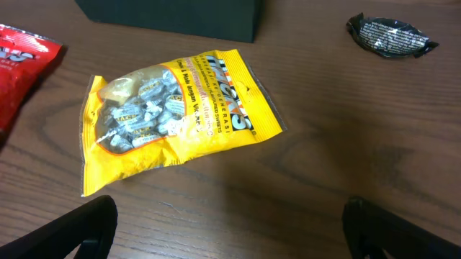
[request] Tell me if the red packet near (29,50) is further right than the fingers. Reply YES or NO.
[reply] NO
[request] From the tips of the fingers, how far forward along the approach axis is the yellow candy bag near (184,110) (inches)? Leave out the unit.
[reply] 4.1
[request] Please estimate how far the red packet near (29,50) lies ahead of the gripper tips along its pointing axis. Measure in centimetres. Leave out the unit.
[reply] 18.4
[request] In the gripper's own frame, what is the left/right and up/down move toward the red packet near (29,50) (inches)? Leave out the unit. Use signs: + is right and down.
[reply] -8.3, -1.7
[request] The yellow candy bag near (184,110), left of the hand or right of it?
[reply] left
